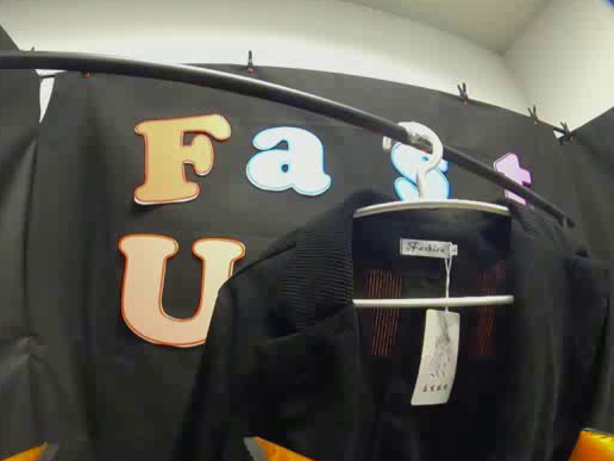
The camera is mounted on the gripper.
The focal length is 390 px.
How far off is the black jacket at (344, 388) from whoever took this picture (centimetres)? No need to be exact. Somewhere near 29 centimetres.
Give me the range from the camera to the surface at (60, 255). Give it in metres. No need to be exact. The surface at (60, 255) sits about 0.90 metres away.
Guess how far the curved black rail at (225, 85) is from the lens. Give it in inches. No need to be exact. Close to 12 inches.
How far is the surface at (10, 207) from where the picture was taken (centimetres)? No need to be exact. I'd say 80 centimetres.
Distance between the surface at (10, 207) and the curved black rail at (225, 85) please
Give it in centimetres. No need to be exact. Somewhere around 88 centimetres.
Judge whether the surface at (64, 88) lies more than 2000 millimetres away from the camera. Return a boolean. False
